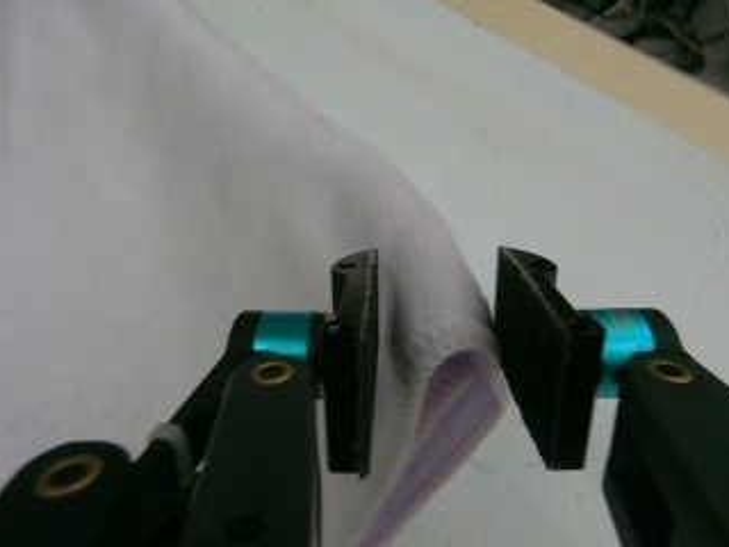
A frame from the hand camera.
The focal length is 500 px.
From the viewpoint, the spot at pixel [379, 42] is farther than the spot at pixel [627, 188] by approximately 73 mm.
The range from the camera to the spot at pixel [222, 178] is 246 mm.
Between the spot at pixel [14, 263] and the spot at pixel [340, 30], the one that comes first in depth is the spot at pixel [14, 263].
